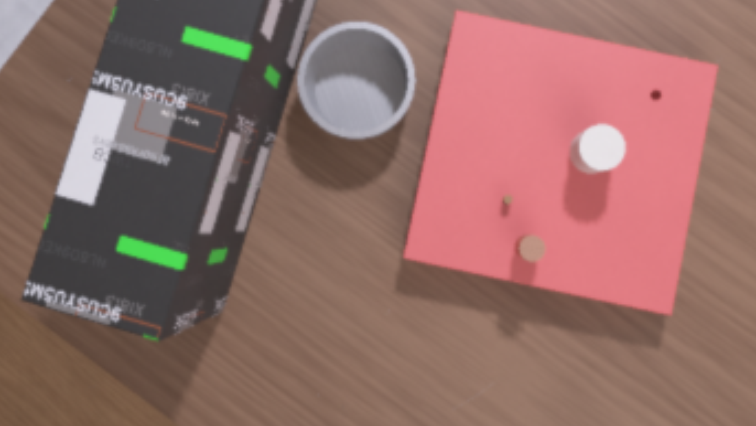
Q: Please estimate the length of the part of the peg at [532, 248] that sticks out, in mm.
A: ~26 mm
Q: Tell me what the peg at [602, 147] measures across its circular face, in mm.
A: ~21 mm
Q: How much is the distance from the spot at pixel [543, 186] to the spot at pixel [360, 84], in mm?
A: ~105 mm
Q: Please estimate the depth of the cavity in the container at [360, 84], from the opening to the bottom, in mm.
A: ~31 mm
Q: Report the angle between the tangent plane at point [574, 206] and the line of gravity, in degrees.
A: ~90 deg
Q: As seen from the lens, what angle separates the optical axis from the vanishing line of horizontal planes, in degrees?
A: ~88 deg
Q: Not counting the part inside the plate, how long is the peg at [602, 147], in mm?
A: ~33 mm
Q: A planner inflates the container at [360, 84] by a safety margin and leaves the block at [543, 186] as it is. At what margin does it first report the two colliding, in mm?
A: ~12 mm
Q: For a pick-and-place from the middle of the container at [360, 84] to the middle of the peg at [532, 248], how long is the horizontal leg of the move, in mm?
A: ~114 mm
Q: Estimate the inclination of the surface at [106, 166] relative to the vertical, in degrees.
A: ~90 deg
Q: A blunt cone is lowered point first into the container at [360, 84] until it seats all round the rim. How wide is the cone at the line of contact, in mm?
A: ~50 mm
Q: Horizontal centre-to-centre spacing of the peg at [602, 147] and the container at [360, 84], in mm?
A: ~118 mm
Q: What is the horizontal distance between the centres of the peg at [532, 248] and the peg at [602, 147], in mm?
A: ~55 mm
